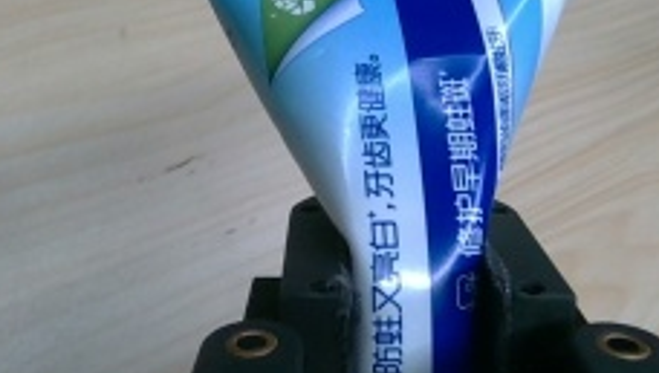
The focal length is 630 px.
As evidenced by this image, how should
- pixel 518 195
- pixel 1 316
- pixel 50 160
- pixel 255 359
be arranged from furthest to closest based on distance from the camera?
1. pixel 518 195
2. pixel 50 160
3. pixel 1 316
4. pixel 255 359

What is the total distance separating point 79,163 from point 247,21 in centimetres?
11.4

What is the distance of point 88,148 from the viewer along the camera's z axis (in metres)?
0.184

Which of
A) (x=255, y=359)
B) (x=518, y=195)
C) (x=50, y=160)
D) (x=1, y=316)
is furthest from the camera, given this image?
(x=518, y=195)

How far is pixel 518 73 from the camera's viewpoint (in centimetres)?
8.7

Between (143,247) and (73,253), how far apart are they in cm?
1.8

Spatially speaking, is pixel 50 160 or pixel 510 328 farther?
pixel 50 160

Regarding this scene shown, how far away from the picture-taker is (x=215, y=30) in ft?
0.728

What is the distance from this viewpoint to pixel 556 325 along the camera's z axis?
75 millimetres

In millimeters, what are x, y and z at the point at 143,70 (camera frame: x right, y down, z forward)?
(-60, -37, 204)

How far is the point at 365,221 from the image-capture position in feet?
0.273

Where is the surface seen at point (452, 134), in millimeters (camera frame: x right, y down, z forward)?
(17, -7, 84)

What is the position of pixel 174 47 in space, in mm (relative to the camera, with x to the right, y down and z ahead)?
(-52, -47, 212)

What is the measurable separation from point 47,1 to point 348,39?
0.514ft

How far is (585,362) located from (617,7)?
11.71 inches

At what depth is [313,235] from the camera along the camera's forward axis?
0.303 feet

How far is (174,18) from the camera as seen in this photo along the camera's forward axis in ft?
0.716

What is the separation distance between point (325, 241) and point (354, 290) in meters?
0.011

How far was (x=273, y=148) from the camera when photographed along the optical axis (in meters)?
0.205

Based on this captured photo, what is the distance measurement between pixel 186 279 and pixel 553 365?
120 millimetres

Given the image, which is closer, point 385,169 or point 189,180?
point 385,169

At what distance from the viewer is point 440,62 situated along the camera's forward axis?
85mm

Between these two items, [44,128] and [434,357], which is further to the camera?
[44,128]
